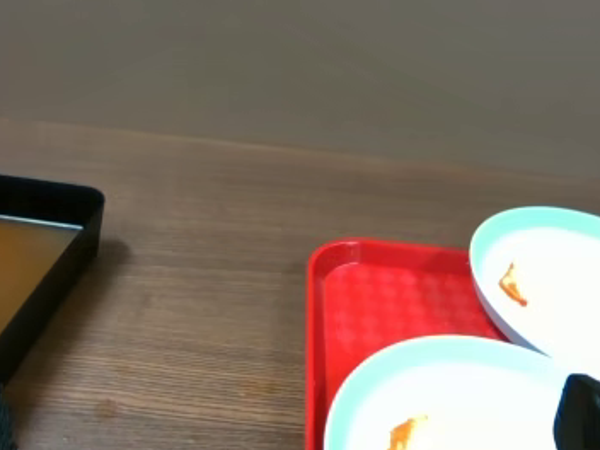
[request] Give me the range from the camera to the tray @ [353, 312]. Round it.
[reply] The camera is 38 cm from the tray @ [353, 312].
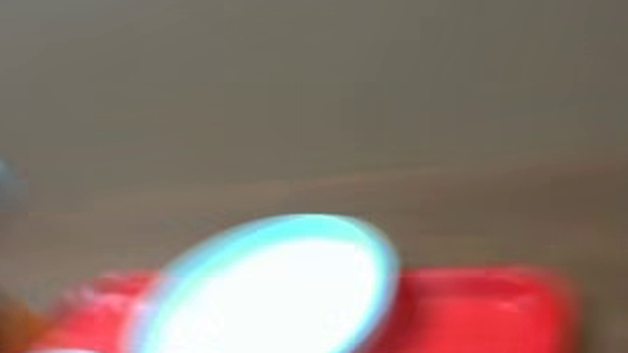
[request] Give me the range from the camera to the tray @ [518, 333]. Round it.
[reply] The camera is 38 cm from the tray @ [518, 333].
